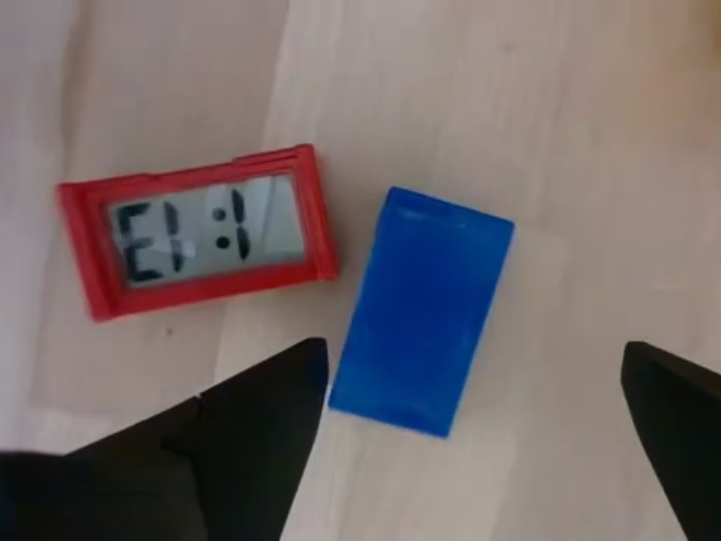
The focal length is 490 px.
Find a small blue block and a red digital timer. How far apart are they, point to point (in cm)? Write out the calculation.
Small blue block: pixel (442, 242), depth ~ 12.7 cm
Red digital timer: pixel (191, 235), depth ~ 12.4 cm
Gap across the image ~ 6.4 cm
Depth gap = 12.7 - 12.4 = 0.3 cm
Straight-line distance = sqrt(gap across the image**2 + depth gap**2) = sqrt(6.4**2 + 0.3**2) = 6.4 cm
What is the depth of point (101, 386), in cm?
13.8
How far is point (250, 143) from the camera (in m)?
0.13
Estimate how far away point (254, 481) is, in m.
0.07
